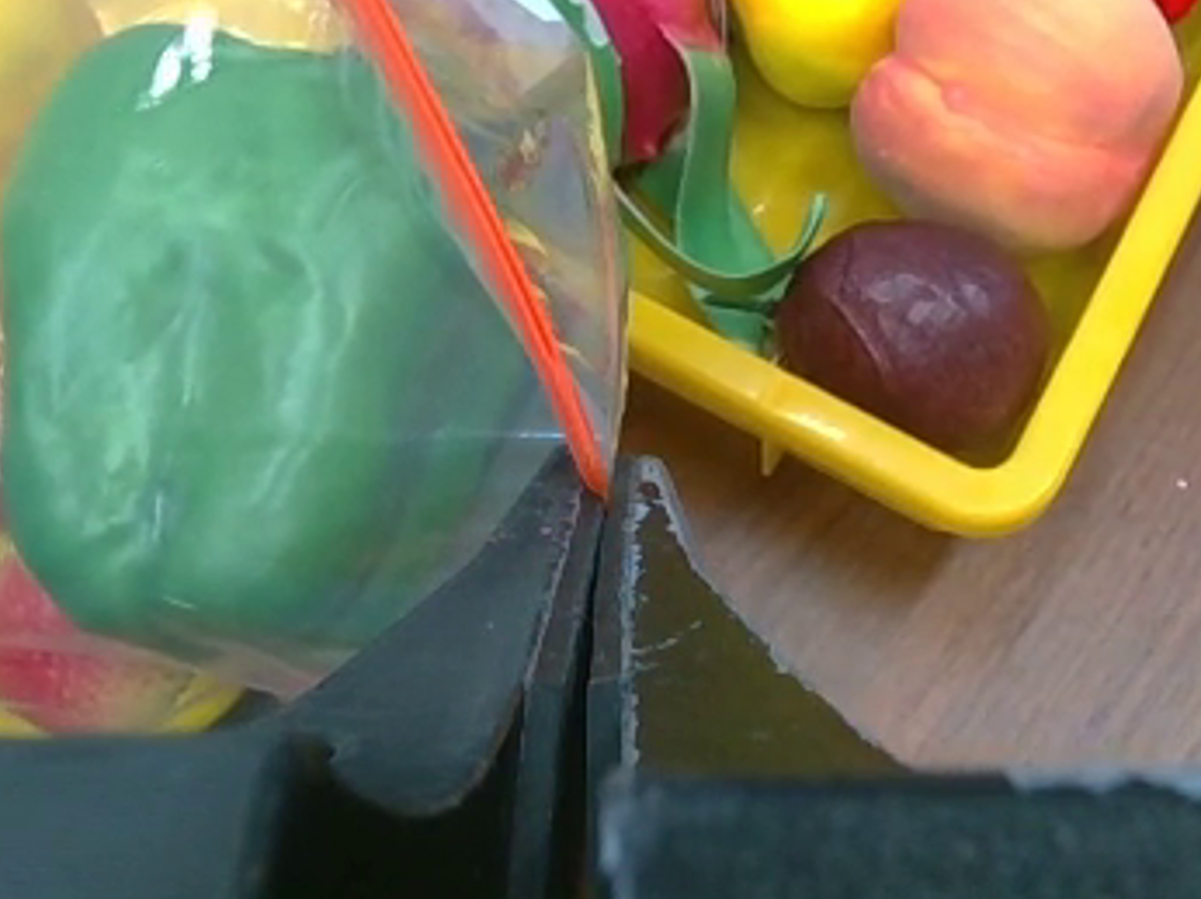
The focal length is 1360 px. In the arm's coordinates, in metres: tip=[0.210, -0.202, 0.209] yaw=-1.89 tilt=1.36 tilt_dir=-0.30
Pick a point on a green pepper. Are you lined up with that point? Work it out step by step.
Green pepper: at (272, 387)
Where the gripper would land if it went straight down: (610, 481)
Offset right in the picture ≈ -0.040 m
Offset up in the picture ≈ 0.013 m
Picture right, in the arm's axes = (cos(yaw), sin(yaw)) = (cos(-1.89), sin(-1.89)) = (-0.314, -0.949)
Picture up, in the arm's axes = (-sin(yaw), cos(yaw)) = (0.949, -0.314)
Move = offset right × picture right + offset up × picture up = -0.040 × (-0.314, -0.949) + 0.013 × (0.949, -0.314) = (0.025, 0.034) m
New position = tip + move = (0.210, -0.202) + (0.025, 0.034) = (0.235, -0.168) m
Distance to move = √(0.025² + 0.034²) = 0.042 m
Lined up (within 0.02 m)? 0.042 ≥ 0.02, so no
